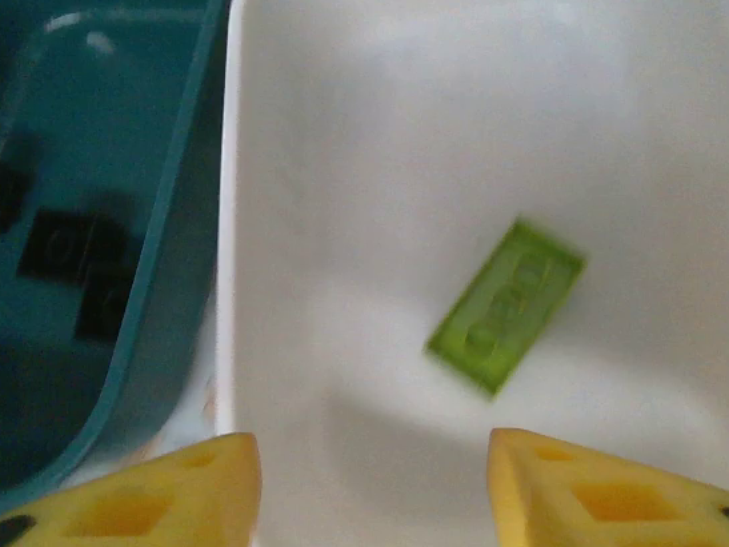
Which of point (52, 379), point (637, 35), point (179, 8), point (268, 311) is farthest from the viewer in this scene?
point (179, 8)

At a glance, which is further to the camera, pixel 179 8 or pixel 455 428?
pixel 179 8

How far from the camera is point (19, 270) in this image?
0.722 feet

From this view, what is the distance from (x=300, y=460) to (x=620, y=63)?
20.4 centimetres

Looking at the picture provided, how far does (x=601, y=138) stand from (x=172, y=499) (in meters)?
0.207

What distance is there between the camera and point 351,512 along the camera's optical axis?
197 millimetres

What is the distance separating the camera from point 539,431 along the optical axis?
0.191 m

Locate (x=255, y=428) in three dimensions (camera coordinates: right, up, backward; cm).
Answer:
(-3.3, -4.7, -15.8)

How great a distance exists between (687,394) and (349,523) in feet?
0.431

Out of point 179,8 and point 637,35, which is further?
point 179,8

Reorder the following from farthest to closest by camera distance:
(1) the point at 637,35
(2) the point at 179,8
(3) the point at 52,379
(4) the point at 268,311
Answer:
(2) the point at 179,8 → (3) the point at 52,379 → (1) the point at 637,35 → (4) the point at 268,311

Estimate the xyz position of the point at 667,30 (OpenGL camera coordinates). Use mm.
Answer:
(110, 89, -185)

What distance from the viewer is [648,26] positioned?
19.6cm

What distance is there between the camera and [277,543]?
0.144 metres

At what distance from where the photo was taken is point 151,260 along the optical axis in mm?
164

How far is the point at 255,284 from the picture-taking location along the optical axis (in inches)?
6.76

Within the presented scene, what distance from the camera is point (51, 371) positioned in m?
0.232

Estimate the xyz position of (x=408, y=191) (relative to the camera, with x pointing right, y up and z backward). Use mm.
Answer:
(19, 35, -221)

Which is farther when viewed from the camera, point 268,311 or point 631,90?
point 631,90

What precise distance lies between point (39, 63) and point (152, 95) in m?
0.076

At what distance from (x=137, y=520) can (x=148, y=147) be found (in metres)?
0.213

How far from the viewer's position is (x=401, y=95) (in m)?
0.232

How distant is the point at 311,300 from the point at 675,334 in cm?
13.7
